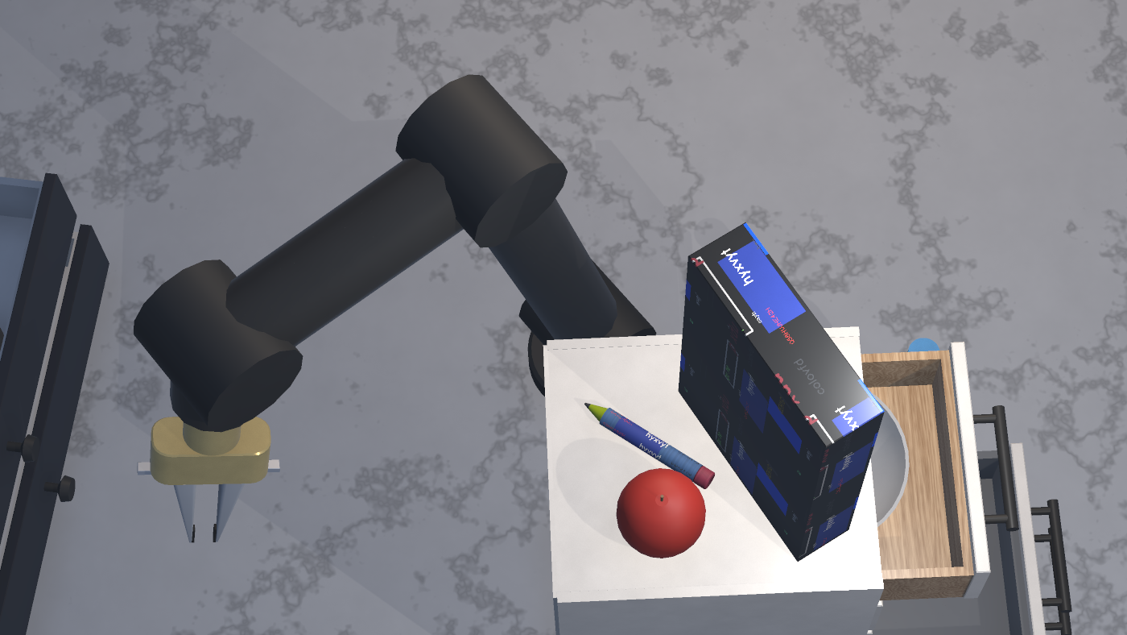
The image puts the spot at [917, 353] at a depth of 2.10 meters.
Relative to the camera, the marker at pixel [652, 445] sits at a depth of 2.02 meters.
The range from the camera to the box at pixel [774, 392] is 1.78 meters.
